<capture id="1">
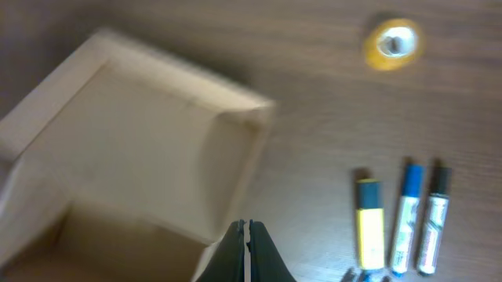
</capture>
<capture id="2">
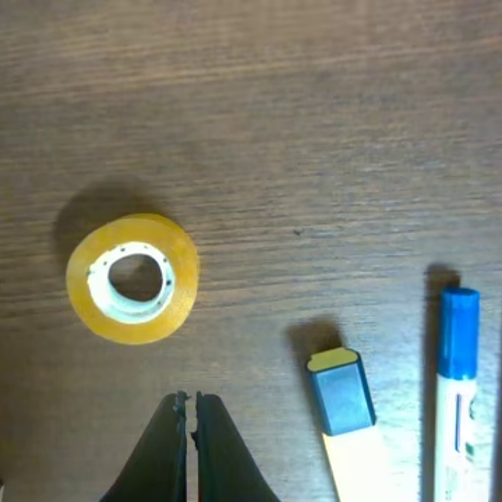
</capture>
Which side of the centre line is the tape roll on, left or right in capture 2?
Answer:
left
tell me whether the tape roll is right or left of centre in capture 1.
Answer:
right
